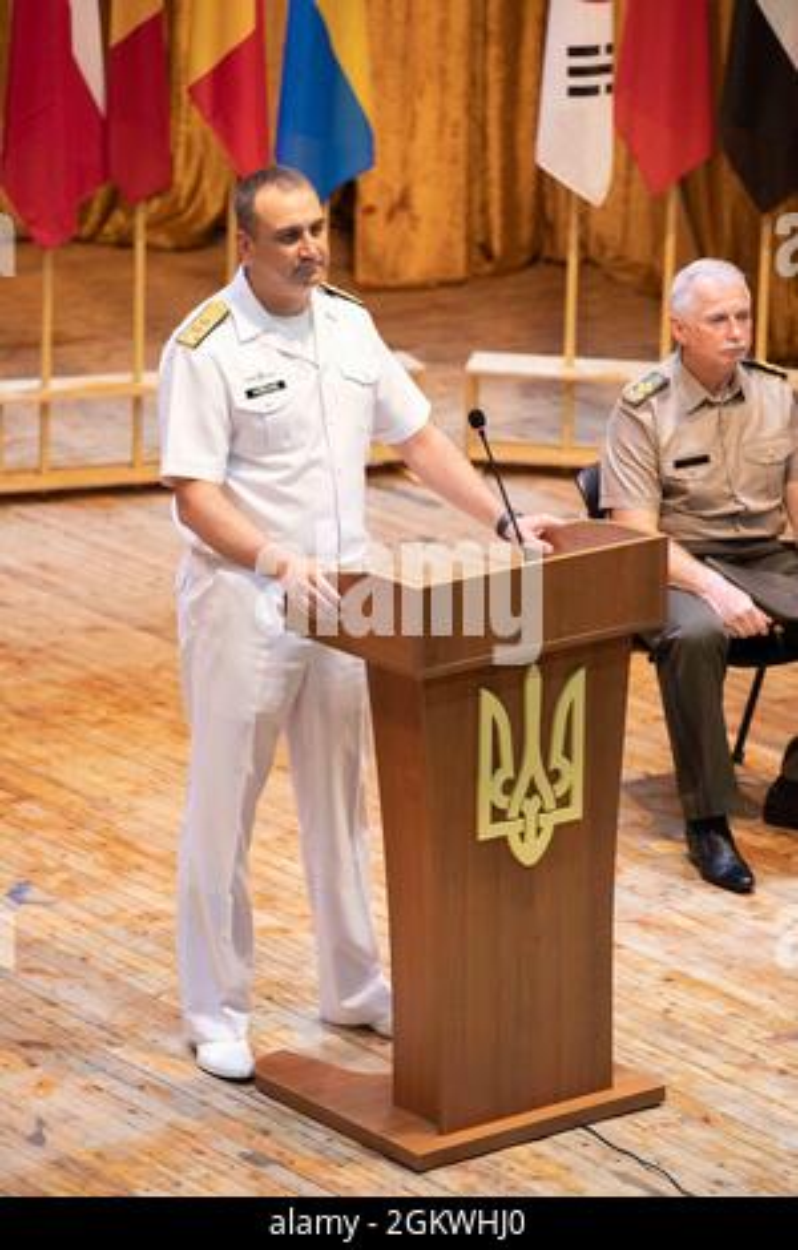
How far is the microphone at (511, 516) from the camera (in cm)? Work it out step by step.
Opposite edges: (473, 407), (520, 546)
Real span across the line of sight ≈ 21.5 cm
Apparent span = √((520 - 473)² + (546 - 407)²) = 147 px
Focal length ≈ 4550 px
Depth = focal length · real span / apparent span = 4550 · 21.5 / 147 = 665.5 cm
